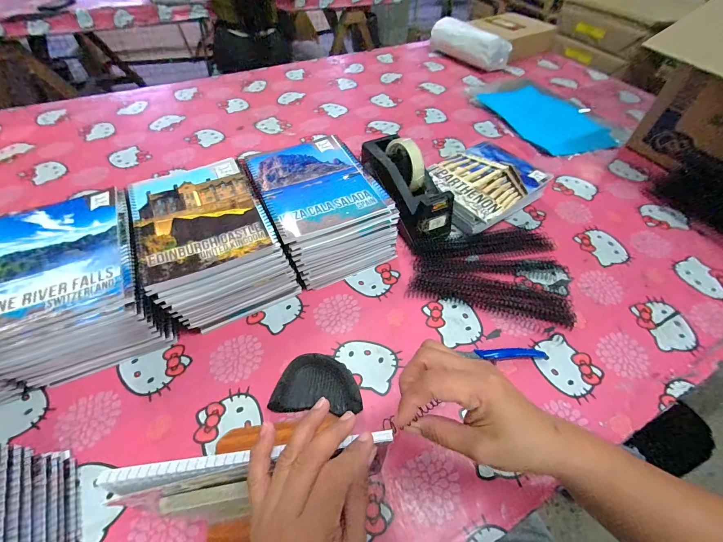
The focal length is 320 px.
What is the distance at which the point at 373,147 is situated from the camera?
56.3cm

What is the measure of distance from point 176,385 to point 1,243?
0.261m

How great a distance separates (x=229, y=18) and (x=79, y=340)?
1.628 metres

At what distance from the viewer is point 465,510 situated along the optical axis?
329 mm

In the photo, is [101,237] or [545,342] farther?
[545,342]

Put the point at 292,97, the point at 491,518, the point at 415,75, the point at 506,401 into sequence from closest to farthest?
the point at 506,401 < the point at 491,518 < the point at 292,97 < the point at 415,75

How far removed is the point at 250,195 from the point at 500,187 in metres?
0.420

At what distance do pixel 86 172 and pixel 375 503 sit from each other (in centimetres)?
79.7

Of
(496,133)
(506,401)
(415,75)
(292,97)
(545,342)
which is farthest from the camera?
(415,75)

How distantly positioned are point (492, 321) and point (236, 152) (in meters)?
0.623

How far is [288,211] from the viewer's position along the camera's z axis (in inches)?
16.50

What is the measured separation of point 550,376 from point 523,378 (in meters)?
0.036

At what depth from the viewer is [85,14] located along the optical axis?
1348 mm

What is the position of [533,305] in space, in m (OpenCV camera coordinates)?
(0.252, 0.051, 0.467)

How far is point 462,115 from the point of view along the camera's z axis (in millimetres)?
830

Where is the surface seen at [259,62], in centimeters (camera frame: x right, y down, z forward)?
(-47.6, -97.1, 148.8)

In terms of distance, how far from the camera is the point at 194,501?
0.773 feet

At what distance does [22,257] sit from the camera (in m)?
0.365

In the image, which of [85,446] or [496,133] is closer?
[85,446]

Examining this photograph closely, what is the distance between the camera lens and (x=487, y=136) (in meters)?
0.782

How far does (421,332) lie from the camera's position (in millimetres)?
451

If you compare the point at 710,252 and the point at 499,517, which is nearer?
the point at 499,517

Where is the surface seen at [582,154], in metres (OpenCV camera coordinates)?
(0.484, -0.255, 0.700)
